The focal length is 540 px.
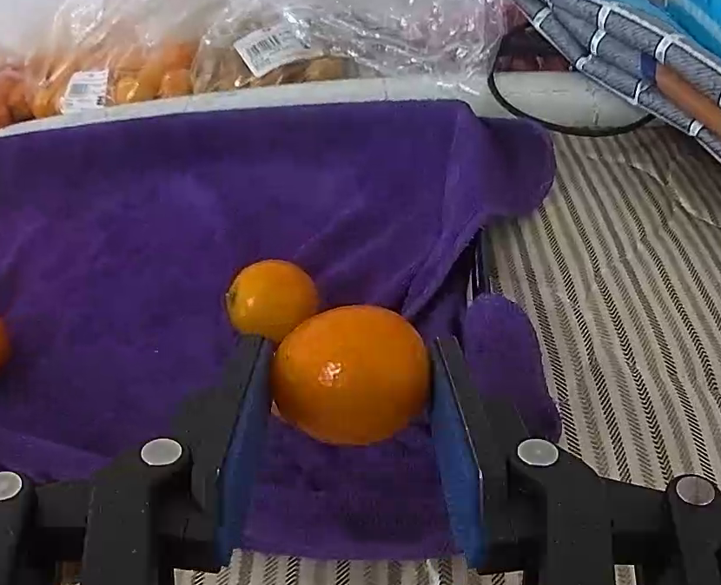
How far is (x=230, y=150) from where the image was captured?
284mm

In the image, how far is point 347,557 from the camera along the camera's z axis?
149mm

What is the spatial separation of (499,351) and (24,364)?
0.679 ft

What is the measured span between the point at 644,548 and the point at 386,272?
168 millimetres

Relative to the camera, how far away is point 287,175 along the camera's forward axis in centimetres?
27.5

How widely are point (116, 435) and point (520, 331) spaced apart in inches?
6.03

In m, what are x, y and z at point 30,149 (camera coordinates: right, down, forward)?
(-0.220, -0.088, 0.299)

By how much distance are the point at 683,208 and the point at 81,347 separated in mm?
301

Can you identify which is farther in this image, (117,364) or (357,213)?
(357,213)

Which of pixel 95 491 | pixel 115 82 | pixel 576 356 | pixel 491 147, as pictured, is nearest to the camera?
pixel 95 491

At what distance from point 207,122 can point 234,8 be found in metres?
0.112

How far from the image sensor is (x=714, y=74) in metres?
0.199

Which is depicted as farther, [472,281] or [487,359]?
[472,281]

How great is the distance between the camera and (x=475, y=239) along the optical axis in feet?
0.660

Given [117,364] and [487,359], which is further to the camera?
[117,364]

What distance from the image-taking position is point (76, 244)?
26.6 cm

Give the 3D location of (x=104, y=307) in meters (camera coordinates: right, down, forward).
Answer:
(-0.121, 0.010, 0.234)

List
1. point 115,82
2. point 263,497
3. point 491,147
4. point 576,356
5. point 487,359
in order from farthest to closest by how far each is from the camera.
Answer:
point 115,82
point 491,147
point 576,356
point 487,359
point 263,497

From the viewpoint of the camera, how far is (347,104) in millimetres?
267

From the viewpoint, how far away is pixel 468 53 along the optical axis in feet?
0.872

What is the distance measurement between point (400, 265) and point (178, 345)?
0.100m

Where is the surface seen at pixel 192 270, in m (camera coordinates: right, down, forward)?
(-0.078, -0.009, 0.242)

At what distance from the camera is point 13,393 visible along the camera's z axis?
8.04 inches
